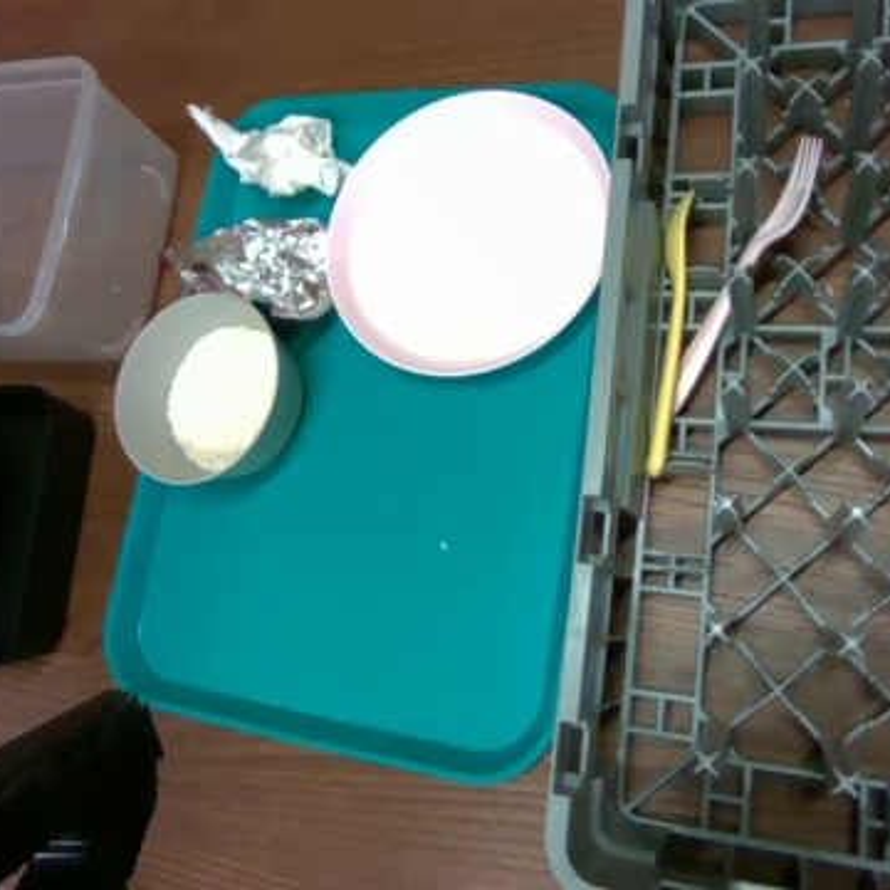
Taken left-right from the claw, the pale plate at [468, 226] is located 4.1 cm left.
